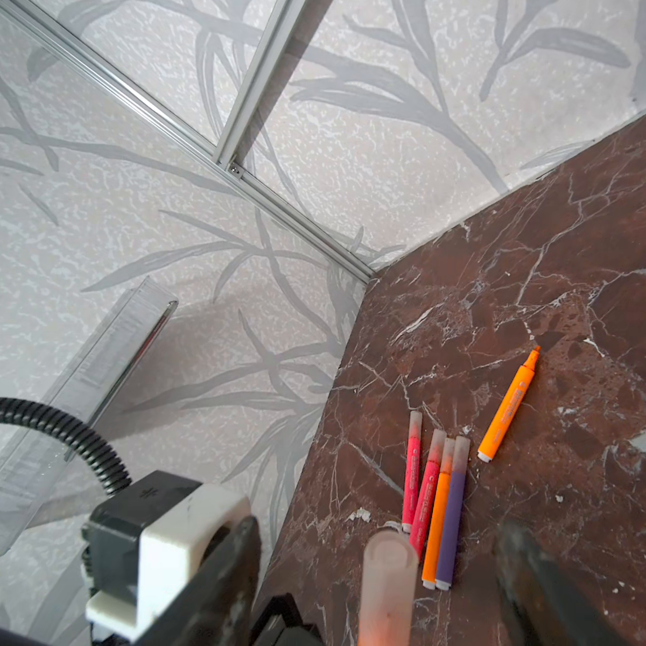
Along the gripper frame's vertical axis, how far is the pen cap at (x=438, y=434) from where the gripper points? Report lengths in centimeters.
20.9 cm down

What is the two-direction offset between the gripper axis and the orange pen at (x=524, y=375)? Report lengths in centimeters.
15.8 cm right, then 12.1 cm down

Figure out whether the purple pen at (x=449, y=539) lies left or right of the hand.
right

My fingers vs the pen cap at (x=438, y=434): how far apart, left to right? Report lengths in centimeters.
8.0 cm right

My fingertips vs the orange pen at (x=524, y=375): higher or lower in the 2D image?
lower

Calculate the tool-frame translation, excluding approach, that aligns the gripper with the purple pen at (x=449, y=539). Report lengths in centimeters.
7.6 cm right, then 23.9 cm down

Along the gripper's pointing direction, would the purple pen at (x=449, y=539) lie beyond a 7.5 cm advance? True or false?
true

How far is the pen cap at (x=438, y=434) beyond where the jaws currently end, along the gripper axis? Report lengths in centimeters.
approximately 26.4 cm

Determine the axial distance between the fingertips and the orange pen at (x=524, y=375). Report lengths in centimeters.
approximately 24.5 cm

